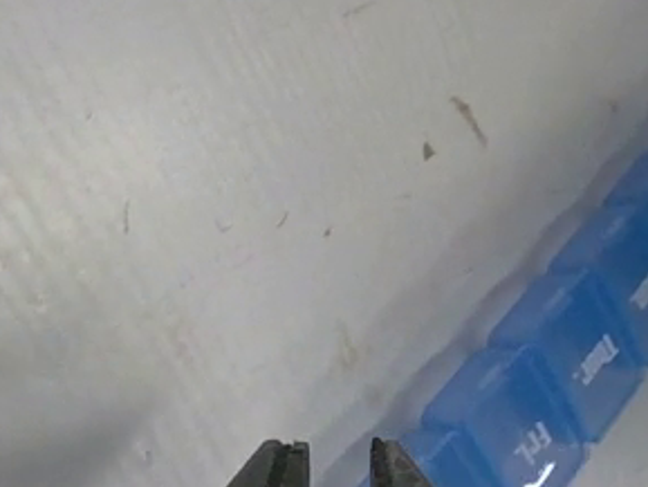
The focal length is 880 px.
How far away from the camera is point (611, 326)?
220 millimetres

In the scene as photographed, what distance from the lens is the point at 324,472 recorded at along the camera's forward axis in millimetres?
197

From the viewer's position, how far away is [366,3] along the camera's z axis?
20.6 cm

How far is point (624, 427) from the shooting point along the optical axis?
25.9 centimetres

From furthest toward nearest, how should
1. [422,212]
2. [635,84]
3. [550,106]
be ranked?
1. [635,84]
2. [550,106]
3. [422,212]

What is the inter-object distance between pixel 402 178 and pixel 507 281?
0.144 ft

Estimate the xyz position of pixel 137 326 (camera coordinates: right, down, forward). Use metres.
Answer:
(-0.037, 0.017, 0.173)

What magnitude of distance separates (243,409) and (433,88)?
0.090m

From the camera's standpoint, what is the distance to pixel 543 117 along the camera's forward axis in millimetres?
239

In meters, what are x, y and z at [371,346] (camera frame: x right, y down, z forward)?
(0.011, 0.024, 0.205)

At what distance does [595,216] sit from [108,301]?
135mm

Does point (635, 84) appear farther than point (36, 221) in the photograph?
Yes

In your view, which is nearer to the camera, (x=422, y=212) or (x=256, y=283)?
(x=256, y=283)

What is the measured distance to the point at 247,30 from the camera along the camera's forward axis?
189mm

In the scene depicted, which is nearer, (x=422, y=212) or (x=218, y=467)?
(x=218, y=467)

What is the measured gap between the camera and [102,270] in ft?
0.555

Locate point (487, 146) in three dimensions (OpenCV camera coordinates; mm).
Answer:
(42, -24, 227)

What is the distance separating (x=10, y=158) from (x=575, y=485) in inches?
6.93

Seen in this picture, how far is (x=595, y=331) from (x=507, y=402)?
0.034 metres

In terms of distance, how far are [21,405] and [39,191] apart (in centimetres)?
3.9

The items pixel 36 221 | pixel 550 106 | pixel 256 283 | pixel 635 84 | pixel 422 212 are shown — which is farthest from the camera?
pixel 635 84

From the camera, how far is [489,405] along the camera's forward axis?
0.649ft

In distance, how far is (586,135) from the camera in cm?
24.9
